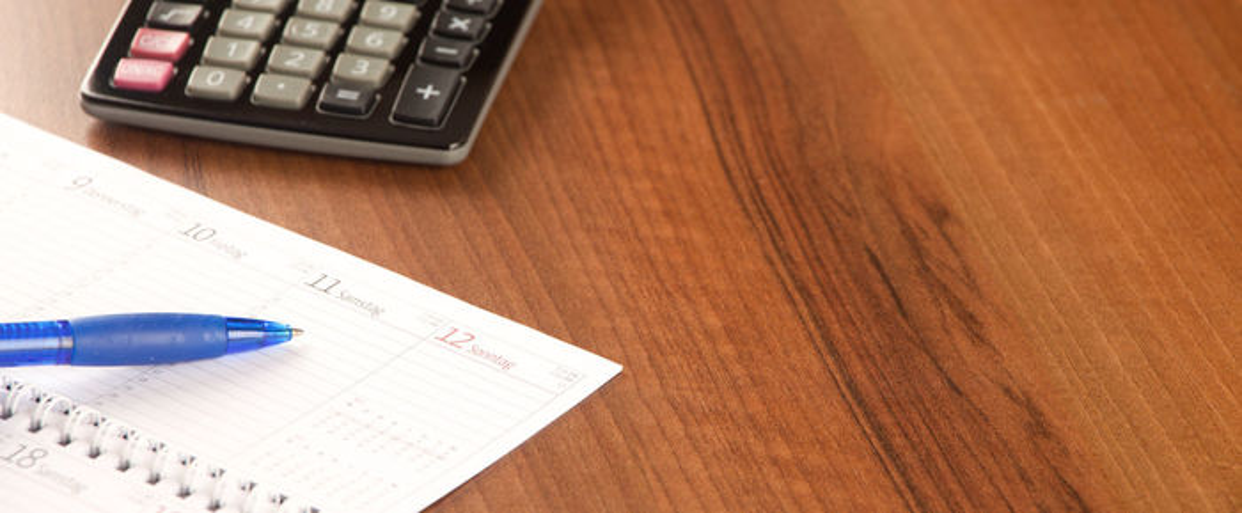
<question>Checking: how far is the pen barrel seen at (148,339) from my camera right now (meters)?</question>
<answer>About 0.547 meters.</answer>
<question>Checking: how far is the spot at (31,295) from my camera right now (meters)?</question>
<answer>About 0.575 meters.</answer>
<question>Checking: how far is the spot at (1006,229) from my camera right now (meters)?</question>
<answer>About 0.605 meters.</answer>
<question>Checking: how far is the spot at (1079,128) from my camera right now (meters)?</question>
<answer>About 0.637 meters.</answer>
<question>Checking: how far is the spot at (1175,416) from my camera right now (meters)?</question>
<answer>About 0.551 meters.</answer>
